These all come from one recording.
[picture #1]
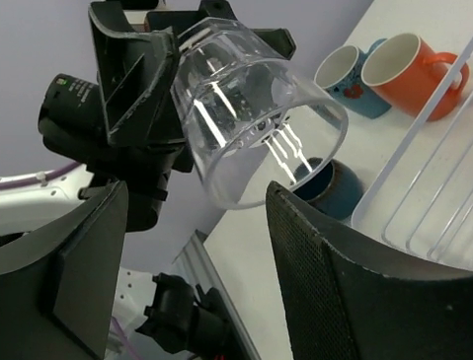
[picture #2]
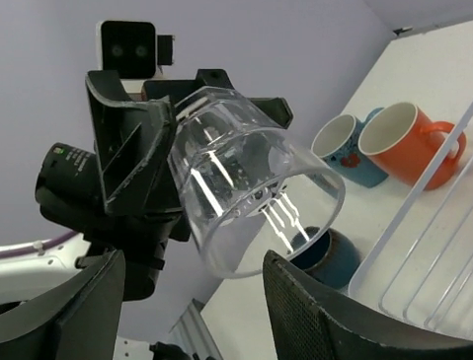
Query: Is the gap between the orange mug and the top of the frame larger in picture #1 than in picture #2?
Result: No.
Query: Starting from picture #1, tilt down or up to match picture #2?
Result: Up.
